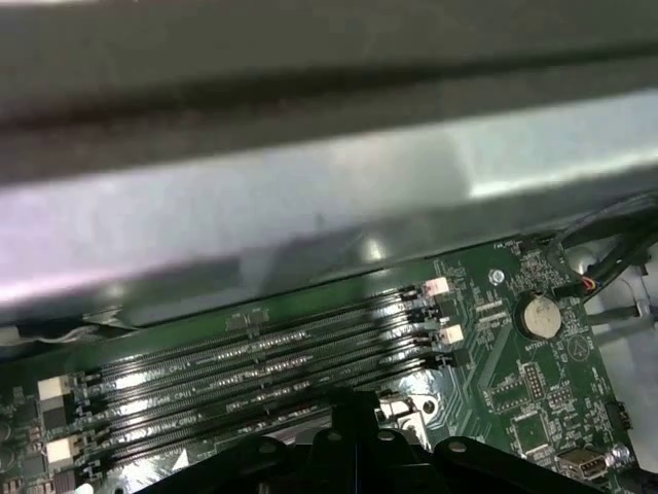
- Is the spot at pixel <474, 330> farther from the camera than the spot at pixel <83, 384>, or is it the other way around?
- The spot at pixel <474, 330> is the farther one.
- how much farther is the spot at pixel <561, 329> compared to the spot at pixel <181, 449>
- 0.042 meters more distance.
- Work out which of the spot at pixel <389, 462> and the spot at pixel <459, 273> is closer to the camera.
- the spot at pixel <389, 462>
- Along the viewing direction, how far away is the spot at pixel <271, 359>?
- Estimated at 0.171 meters.
